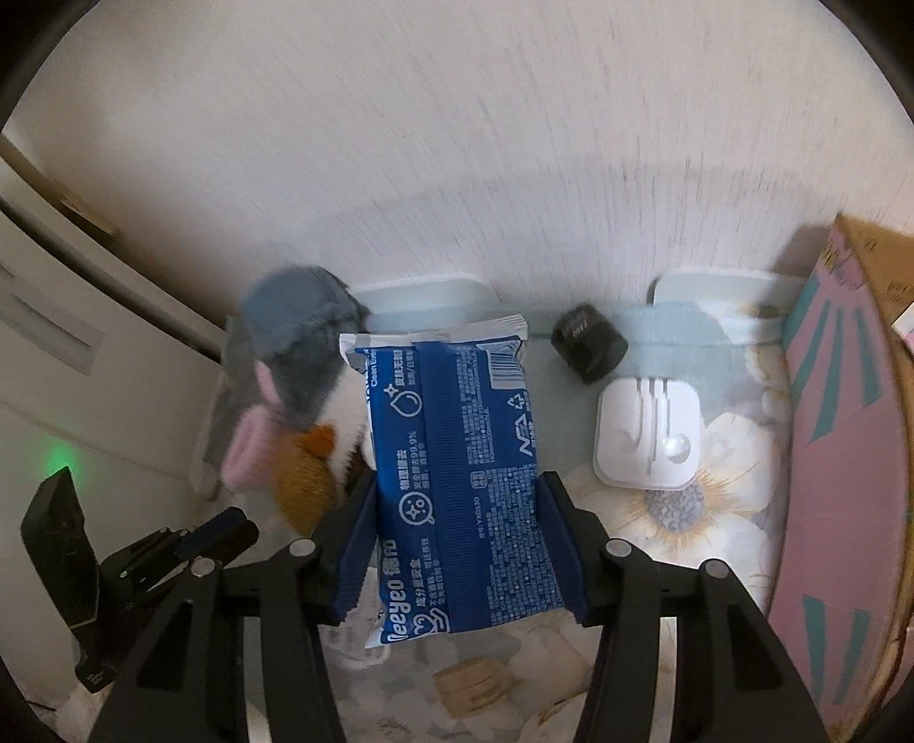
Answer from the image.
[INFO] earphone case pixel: (645, 434)
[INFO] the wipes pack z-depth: 111 mm
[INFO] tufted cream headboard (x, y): No tufted cream headboard in view
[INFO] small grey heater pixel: No small grey heater visible
